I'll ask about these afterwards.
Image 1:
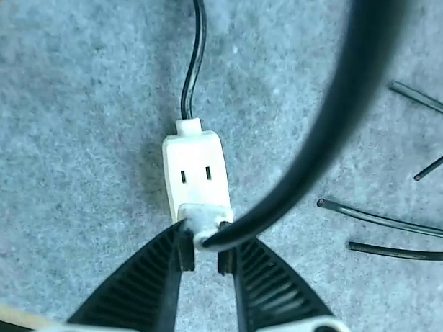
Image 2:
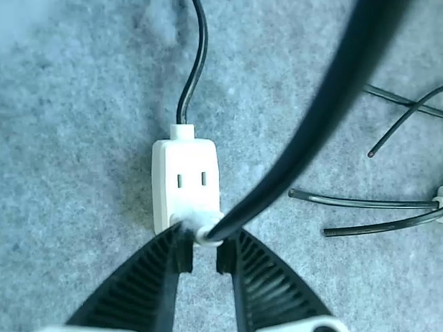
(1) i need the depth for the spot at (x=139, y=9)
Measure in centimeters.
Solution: About 20.4 cm
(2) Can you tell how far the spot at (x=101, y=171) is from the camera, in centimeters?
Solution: About 21.0 cm
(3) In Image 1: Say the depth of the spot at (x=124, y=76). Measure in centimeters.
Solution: About 15.5 cm
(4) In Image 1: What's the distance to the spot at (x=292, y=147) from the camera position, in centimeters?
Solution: About 17.9 cm
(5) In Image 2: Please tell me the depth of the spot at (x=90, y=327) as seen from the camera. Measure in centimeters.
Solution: About 8.0 cm
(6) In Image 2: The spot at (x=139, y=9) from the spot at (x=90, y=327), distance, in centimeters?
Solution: About 18.5 cm
